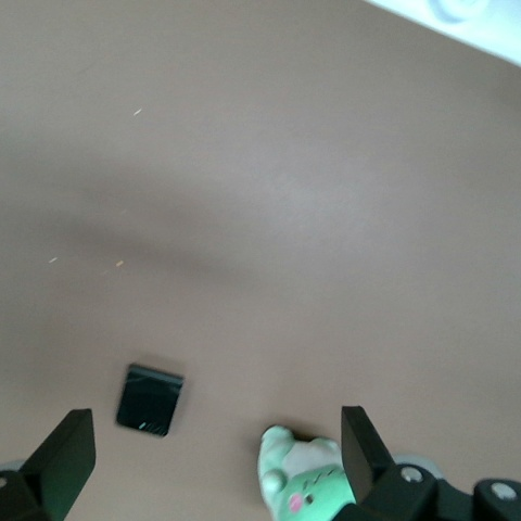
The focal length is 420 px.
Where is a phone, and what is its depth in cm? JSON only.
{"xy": [150, 401], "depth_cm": 54.4}
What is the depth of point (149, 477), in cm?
56.6
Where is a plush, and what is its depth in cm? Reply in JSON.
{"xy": [307, 484], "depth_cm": 42.9}
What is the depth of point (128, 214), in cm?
51.0
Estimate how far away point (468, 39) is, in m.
0.493
